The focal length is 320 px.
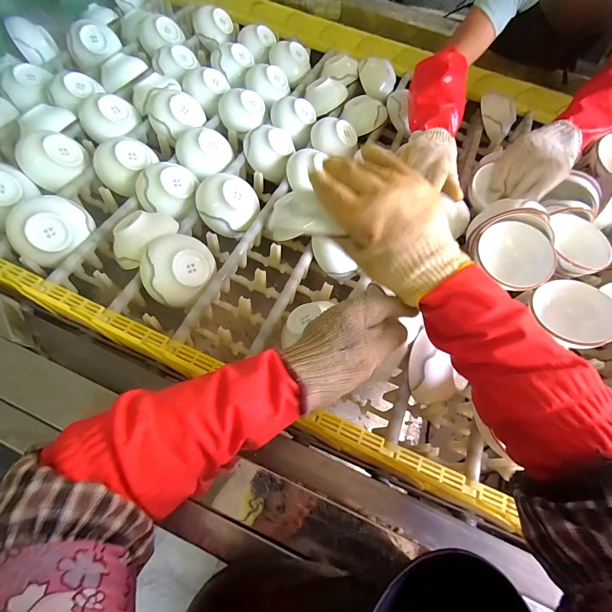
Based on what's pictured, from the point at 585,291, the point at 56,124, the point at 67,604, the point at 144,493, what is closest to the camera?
the point at 67,604

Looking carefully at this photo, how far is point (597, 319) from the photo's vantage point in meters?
0.47

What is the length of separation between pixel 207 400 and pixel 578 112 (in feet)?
2.45

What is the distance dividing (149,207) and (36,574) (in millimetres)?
493

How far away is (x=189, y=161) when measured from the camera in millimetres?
588

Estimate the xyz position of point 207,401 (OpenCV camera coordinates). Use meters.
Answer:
(-0.081, 0.079, 0.266)

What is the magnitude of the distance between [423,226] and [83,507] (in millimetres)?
339

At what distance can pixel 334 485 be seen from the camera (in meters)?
0.36

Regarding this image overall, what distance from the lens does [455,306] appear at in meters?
0.30

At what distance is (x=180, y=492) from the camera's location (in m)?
0.27

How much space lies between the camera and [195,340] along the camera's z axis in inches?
23.59

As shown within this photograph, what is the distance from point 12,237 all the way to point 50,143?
17.6cm

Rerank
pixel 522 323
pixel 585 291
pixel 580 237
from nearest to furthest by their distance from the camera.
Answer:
pixel 522 323 < pixel 585 291 < pixel 580 237

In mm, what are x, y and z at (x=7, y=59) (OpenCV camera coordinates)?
(-615, -507, 667)

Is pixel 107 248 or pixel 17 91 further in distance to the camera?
pixel 17 91

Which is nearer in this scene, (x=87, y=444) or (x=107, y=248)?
(x=87, y=444)

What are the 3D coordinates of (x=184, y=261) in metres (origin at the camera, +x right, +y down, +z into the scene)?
(-0.172, -0.062, 0.459)

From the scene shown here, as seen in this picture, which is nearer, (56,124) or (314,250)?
(314,250)

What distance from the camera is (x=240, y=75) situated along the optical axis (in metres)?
0.73

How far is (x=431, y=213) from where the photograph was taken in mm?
313

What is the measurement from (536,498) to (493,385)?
0.09 meters

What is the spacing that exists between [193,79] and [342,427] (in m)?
0.73

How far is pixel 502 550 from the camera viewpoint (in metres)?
0.34
